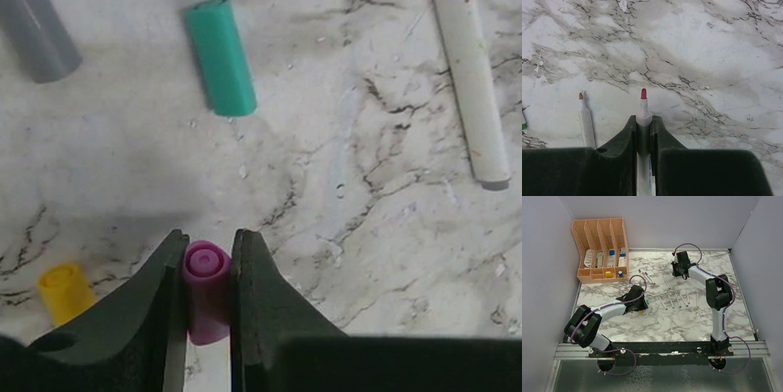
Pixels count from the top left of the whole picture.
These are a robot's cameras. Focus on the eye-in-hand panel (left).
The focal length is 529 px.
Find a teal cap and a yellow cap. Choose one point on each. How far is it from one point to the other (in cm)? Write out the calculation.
Teal cap: at (218, 54), depth ~ 14.1 cm
Yellow cap: at (62, 293), depth ~ 14.6 cm
Gap in the image plane ~ 7.8 cm
Depth gap = 14.6 - 14.1 = 0.5 cm
Distance = sqrt(gap in the image plane**2 + depth gap**2) = sqrt(7.8**2 + 0.5**2) = 7.8 cm
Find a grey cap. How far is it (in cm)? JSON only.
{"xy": [22, 8], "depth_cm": 11.7}
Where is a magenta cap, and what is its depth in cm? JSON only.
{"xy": [204, 269], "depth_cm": 12.4}
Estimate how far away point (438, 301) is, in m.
0.234
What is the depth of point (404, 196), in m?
0.201
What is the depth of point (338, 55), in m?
0.166
